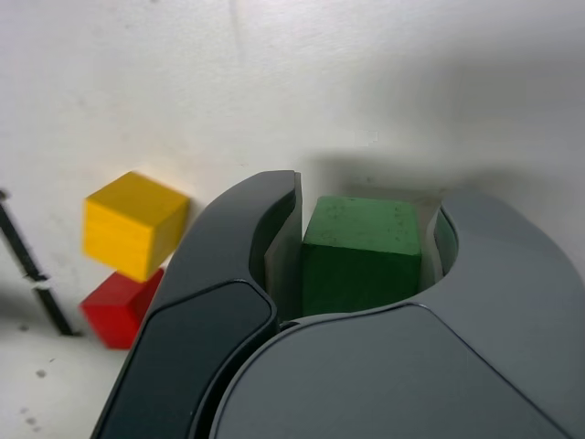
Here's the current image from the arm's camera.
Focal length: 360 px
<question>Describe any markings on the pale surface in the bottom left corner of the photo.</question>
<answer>There are a few small dark spots on the pale surface there.</answer>
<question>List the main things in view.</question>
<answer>Gray gripper, three colored blocks, thin black strip, pale surface</answer>
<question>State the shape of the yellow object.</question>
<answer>The yellow object is a cube.</answer>
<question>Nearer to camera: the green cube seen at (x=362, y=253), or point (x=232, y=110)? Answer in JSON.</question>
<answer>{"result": "green cube seen at (x=362, y=253)"}</answer>
